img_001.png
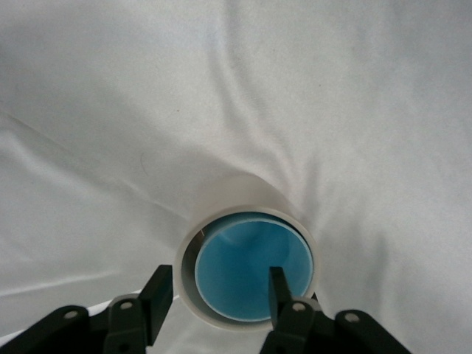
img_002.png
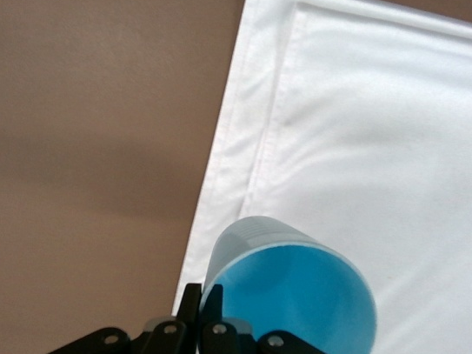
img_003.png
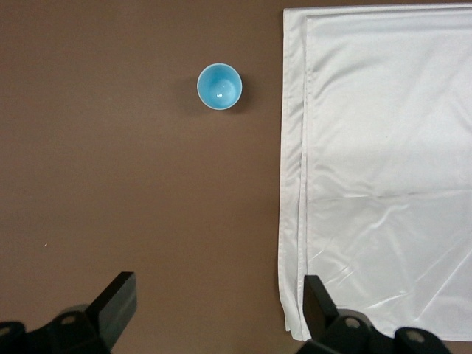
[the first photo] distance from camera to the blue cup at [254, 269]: 9.0 inches
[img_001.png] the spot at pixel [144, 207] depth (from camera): 10.0 inches
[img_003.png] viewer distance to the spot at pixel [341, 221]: 23.7 inches
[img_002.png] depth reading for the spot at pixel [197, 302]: 5.5 inches
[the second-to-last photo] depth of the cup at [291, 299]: 8.3 inches
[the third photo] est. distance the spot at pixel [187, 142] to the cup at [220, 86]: 5.1 inches
